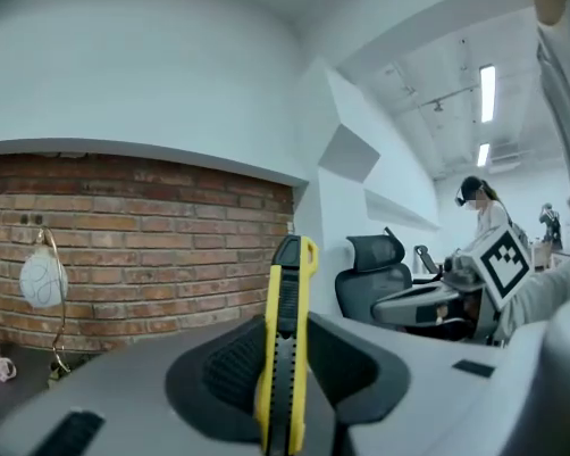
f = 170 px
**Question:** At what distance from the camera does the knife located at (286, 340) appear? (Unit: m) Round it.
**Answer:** approx. 0.10 m

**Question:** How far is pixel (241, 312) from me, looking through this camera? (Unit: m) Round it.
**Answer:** approx. 0.65 m

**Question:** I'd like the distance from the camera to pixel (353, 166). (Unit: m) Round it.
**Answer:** approx. 0.86 m

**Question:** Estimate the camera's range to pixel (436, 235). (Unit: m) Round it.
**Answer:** approx. 3.77 m

